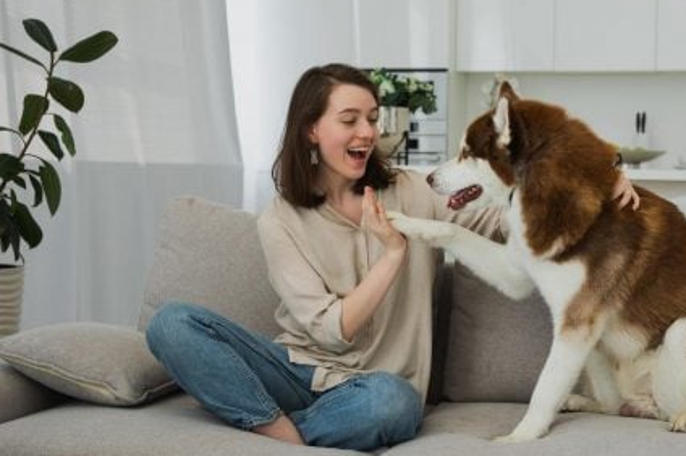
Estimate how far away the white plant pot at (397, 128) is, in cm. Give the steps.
Edges: (391, 106), (392, 157)
Real size ≈ 19.7 cm
Size in the image = √((392 - 391)² + (157 - 106)²) = 51 px
Focal length ≈ 1130 px
Depth = focal length × real size / size in the image = 1130 × 19.7 / 51 = 436.5 cm
